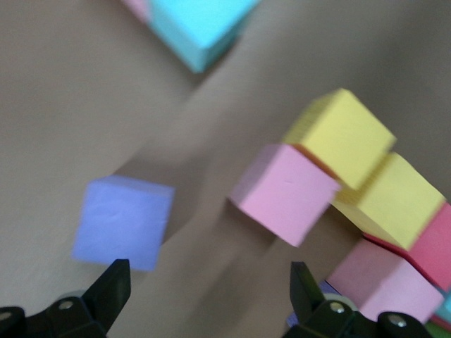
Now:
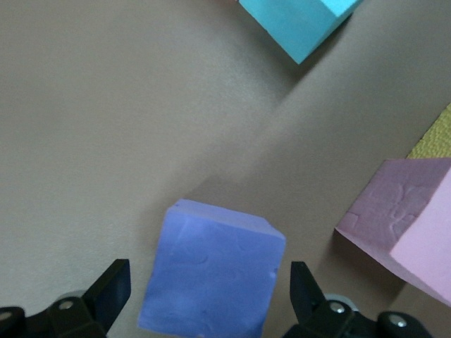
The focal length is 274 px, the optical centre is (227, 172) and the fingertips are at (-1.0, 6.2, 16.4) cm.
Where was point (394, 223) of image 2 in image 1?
[251, 188]
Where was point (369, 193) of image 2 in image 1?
[249, 169]
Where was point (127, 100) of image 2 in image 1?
[66, 99]
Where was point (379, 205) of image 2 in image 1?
[250, 177]
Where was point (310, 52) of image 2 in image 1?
[203, 65]
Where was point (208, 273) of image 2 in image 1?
[119, 221]
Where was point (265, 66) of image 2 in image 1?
[171, 74]
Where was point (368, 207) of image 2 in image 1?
[246, 179]
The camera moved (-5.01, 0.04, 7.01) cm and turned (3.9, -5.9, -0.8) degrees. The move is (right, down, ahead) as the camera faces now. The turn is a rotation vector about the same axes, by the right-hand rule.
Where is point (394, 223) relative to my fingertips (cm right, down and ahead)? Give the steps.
Match in image 1: (251, 188)
Lens distortion: small
Corrected for the turn = (251, 188) rotated by (-3.9, 5.9, 0.8) degrees = (280, 208)
Disparity in x = 280 − 394 = -114 px
Pixels from centre = 280 − 227 = 53 px
Depth = (focal length × move right − pixels from centre × move ahead) / disparity = (274 × (-5.01) − 53 × 7.01) / (-114) = (-1372.74 − 371.53) / (-114) = -1744.27 / (-114) = 15.3 cm
Right of the camera = (x − centre x) × depth / focal length = (394 − 227) × 15.3 / 274 = 9.3 cm
Down from the camera = (y − centre y) × depth / focal length = (223 − 172) × 15.3 / 274 = 2.8 cm
From the fingertips = (right, down, depth) − fingertips = (9.3, 2.8, 15.3) − (-1.0, 6.2, 16.4) = (10.3, -3.4, -1.1) cm
Between the fingers? no
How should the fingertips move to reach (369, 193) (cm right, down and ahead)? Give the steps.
Match in image 1: (249, 169)
Lens distortion: small
Corrected for the turn = (249, 169) rotated by (-3.9, 5.9, 0.8) degrees = (278, 188)
Disparity in x = 278 − 369 = -91 px
Pixels from centre = 278 − 227 = 51 px
Depth = (focal length × move right − pixels from centre × move ahead) / disparity = (274 × (-5.01) − 51 × 7.01) / (-91) = (-1372.74 − 357.51) / (-91) = -1730.25 / (-91) = 19.0 cm
Right of the camera = (x − centre x) × depth / focal length = (369 − 227) × 19.0 / 274 = 9.8 cm
Down from the camera = (y − centre y) × depth / focal length = (193 − 172) × 19.0 / 274 = 1.5 cm
From the fingertips = (right, down, depth) − fingertips = (9.8, 1.5, 19.0) − (-1.0, 6.2, 16.4) = (10.8, -4.7, 2.6) cm
Between the fingers? no
